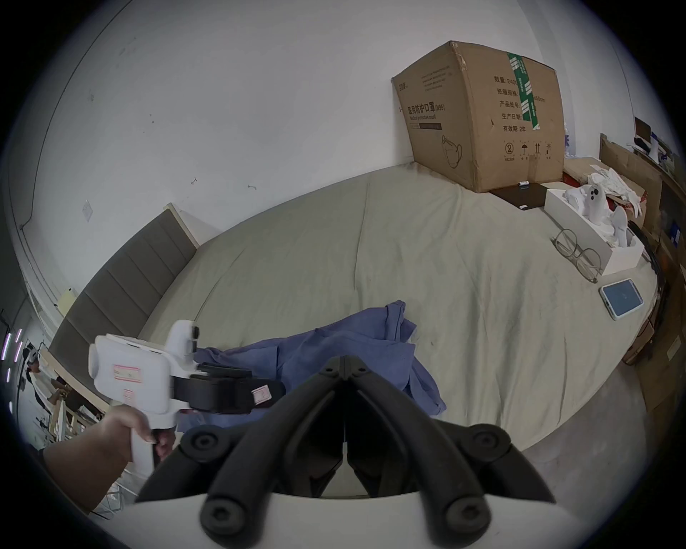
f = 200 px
distance from camera to the point at [477, 357]?
(a) 420 mm
(b) 216 mm
(c) 57 mm
(d) 111 mm
=> (b)
distance from camera to the point at [342, 187]?
(a) 933 mm
(b) 474 mm
=> (a)
distance from camera to the point at [438, 432]?
(a) 46 mm
(b) 80 mm
=> (a)
distance from camera to the point at [357, 214]?
(a) 1049 mm
(b) 629 mm
=> (b)
distance from camera to the point at [450, 216]?
(a) 912 mm
(b) 471 mm
(c) 1766 mm
(d) 3421 mm
=> (b)
distance from camera to the point at [346, 297]?
(a) 376 mm
(b) 576 mm
=> (a)
